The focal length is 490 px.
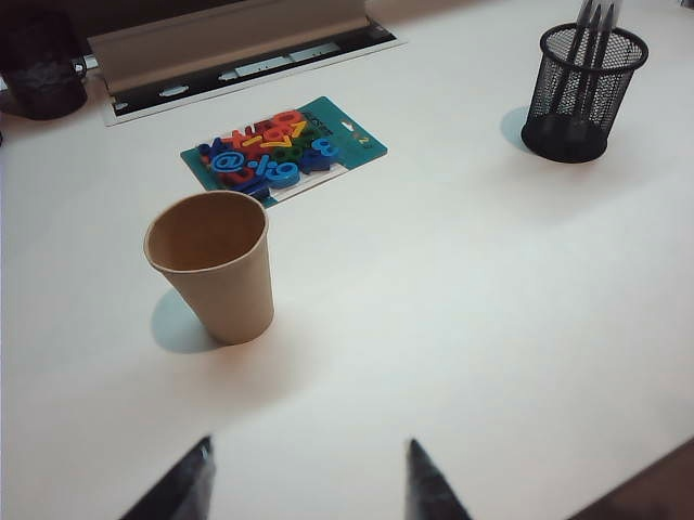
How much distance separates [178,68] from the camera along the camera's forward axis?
2.111 feet

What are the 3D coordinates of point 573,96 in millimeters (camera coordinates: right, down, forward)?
(191, -145, 436)

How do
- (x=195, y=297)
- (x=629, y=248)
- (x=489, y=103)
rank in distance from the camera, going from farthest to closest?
(x=489, y=103) > (x=629, y=248) > (x=195, y=297)

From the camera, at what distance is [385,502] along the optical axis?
0.29 metres

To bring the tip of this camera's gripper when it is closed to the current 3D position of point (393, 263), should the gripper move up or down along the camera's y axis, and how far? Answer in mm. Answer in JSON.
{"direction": "up", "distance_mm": 36}

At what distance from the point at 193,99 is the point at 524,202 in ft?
1.31

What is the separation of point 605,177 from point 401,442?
0.32 meters

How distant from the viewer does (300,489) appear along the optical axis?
29.3 cm

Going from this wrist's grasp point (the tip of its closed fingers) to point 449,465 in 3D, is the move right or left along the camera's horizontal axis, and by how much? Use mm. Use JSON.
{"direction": "right", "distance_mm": 66}

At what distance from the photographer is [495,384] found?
1.090 feet

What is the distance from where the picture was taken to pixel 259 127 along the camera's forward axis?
1.719 feet

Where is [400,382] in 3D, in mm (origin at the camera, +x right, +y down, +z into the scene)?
(30, 83, 335)

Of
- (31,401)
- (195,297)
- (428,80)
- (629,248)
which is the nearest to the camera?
(195,297)

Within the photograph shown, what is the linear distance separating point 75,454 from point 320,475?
157 millimetres

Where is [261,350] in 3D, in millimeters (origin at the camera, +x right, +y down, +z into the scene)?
(-68, 65, 357)

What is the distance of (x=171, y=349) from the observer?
361 millimetres

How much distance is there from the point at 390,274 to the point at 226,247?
131 mm

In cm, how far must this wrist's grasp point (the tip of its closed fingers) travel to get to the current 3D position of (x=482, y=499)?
23.0

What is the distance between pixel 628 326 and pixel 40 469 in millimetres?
404

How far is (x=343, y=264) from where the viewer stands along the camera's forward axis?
1.338ft

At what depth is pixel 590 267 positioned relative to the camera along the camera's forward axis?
0.39 meters

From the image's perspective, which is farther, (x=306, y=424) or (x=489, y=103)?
(x=489, y=103)

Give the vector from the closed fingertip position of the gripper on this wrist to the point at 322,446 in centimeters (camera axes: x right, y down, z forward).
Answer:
(-1.2, 7.9, 21.4)

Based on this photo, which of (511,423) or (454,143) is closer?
(511,423)

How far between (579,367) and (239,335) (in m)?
0.24

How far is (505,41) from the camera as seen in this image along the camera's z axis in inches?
25.65

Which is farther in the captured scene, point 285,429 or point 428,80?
point 428,80
